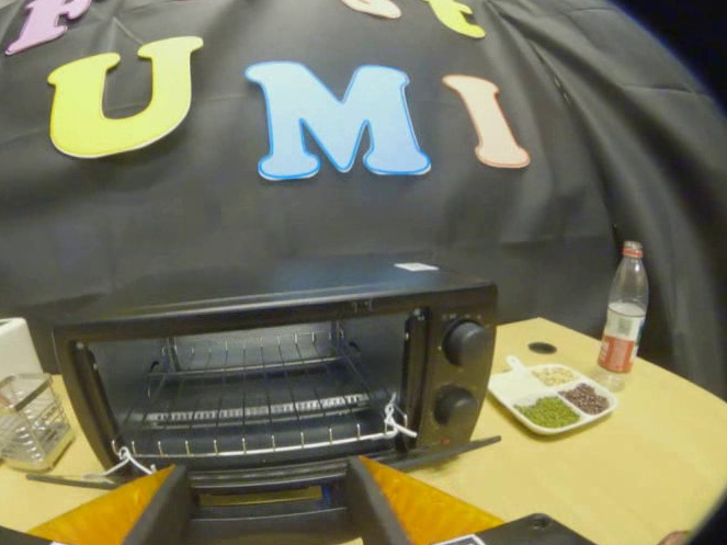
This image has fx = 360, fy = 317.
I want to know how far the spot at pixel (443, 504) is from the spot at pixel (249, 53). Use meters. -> Estimated: 0.835 m.
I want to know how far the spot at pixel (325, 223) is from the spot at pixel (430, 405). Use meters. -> Estimated: 0.465 m.
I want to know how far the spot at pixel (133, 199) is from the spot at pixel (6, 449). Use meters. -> Estimated: 0.520 m.
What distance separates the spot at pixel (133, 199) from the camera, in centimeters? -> 52.5 cm, roughly.
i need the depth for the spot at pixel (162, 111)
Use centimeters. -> Maybe 53.3 cm.
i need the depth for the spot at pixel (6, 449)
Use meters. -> It's roughly 0.187 m from the lens.
